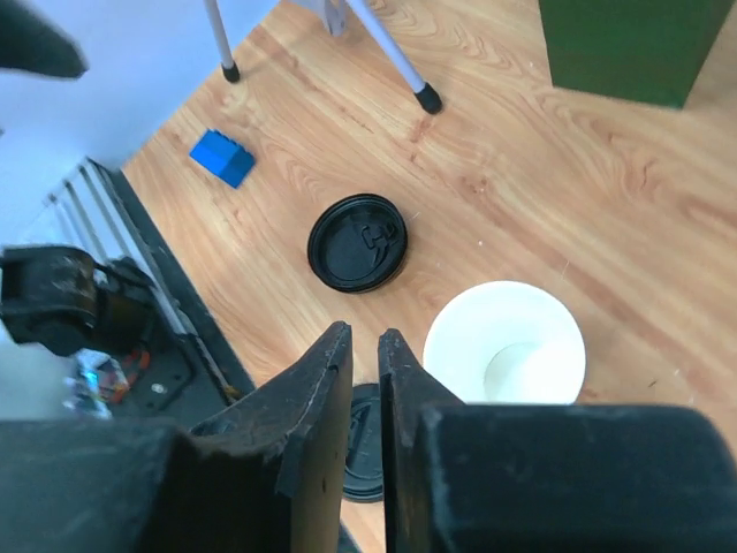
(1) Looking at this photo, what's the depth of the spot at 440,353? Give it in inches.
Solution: Around 11 inches.
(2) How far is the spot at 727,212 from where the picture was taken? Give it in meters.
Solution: 0.35 meters.
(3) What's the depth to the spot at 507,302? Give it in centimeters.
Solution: Depth: 28 centimeters.
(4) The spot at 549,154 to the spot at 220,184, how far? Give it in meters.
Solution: About 0.37 meters.
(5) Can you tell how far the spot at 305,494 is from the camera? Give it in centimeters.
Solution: 8 centimeters from the camera.
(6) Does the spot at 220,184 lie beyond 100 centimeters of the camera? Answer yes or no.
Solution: No.
